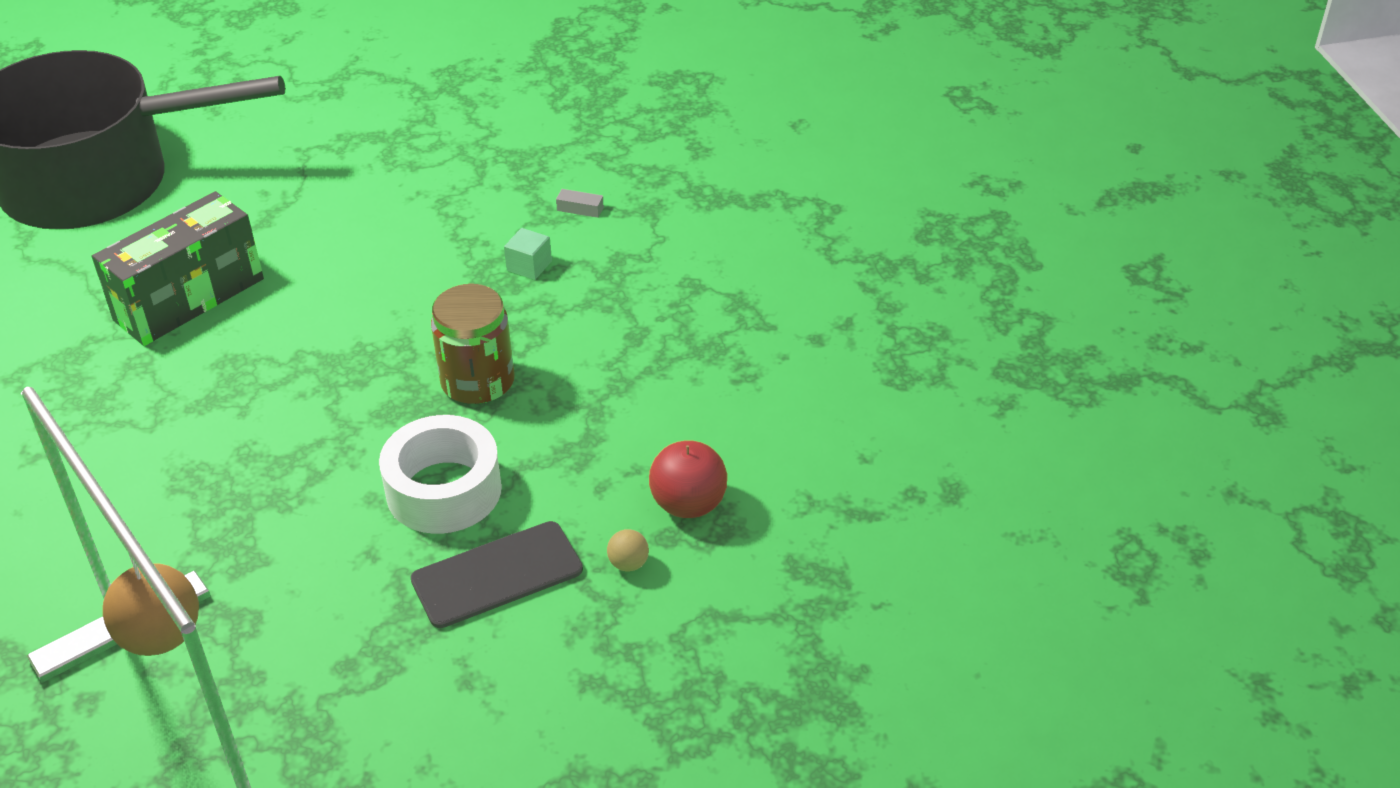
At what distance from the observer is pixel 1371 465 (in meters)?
1.64

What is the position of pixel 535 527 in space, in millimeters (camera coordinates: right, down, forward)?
(-155, 126, 1582)

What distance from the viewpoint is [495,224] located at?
1.93m

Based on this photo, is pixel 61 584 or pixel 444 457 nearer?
pixel 61 584

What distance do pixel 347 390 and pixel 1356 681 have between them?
100.4cm

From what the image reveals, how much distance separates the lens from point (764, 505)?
1.61 metres

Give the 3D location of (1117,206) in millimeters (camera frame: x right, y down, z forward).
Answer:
(483, -217, 1942)

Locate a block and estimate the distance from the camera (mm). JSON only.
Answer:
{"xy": [579, 203], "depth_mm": 1929}

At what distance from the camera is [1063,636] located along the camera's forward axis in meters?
1.49

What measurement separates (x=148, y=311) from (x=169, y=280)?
39 mm

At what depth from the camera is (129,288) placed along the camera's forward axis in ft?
5.68

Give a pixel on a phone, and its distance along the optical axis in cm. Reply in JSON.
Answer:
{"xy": [495, 574], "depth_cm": 154.0}

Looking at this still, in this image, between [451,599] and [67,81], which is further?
[67,81]

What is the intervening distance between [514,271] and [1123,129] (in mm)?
771

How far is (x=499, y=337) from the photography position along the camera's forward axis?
166.7 cm

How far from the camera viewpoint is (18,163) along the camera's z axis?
73.40 inches

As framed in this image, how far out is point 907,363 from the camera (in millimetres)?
1753

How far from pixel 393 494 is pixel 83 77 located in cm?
78.8

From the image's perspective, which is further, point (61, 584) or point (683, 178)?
point (683, 178)
